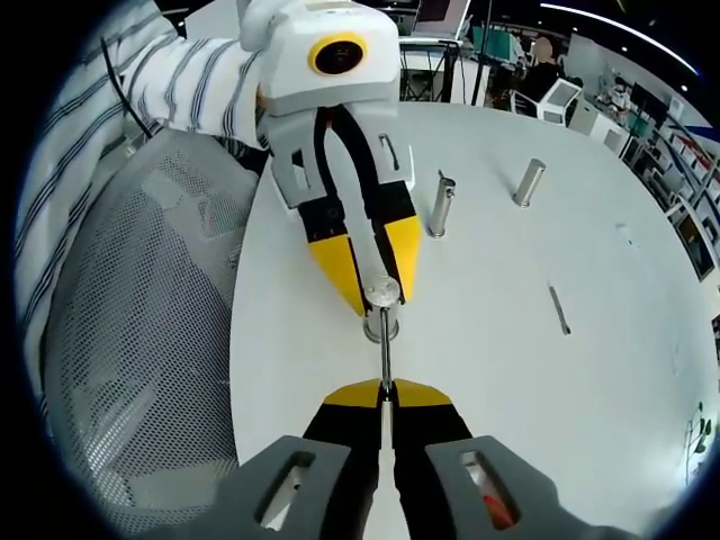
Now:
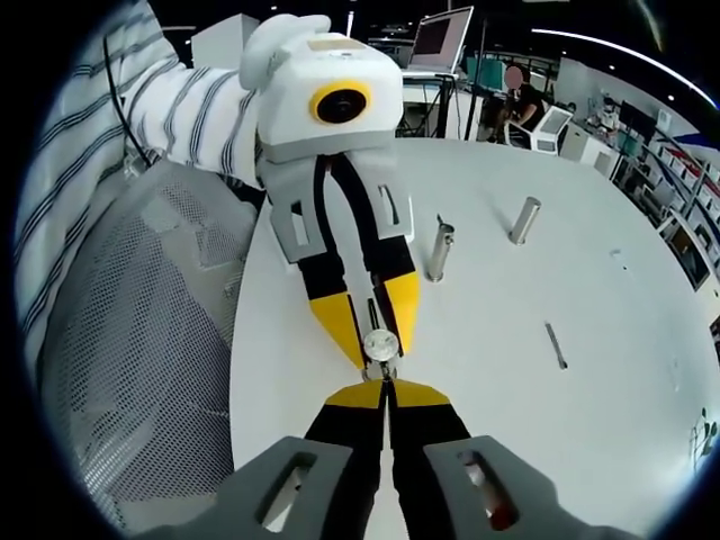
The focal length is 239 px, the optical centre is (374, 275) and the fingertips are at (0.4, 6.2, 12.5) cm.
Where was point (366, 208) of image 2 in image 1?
[366, 155]
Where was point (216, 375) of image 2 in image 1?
[217, 337]
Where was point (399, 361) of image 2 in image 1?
[401, 310]
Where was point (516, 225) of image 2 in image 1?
[521, 187]
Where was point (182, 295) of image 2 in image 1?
[184, 258]
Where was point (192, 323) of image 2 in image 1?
[194, 285]
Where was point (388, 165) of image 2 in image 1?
[388, 116]
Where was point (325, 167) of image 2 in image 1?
[326, 121]
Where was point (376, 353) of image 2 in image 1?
[376, 299]
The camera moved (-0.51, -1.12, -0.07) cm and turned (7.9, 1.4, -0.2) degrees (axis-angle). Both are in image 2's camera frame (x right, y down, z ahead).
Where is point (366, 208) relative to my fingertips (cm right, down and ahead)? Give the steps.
In image 1: (366, 155)
Lens distortion: too large to triangulate
Depth ≈ 13.4 cm
Right of the camera = (x - centre x) × depth / focal length = (366 - 374) × 13.4 / 239 = -0.4 cm
Down from the camera = (y - centre y) × depth / focal length = (208 - 275) × 13.4 / 239 = -3.8 cm
Offset = (right, down, depth) - fingertips = (-0.4, -3.8, 13.4) - (0.4, 6.2, 12.5) = (-0.8, -10.0, 0.9) cm
Would the fingertips close on that exact spot? no
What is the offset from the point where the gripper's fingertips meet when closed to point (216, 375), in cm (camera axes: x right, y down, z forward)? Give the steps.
In image 1: (217, 337)
Lens distortion: too large to triangulate
Depth ≈ 18.8 cm
Right of the camera ≈ -16.1 cm
Down from the camera ≈ 10.2 cm
Offset = (right, down, depth) - fingertips = (-16.1, 10.2, 18.8) - (0.4, 6.2, 12.5) = (-16.5, 4.0, 6.3) cm
Would the fingertips close on that exact spot? no
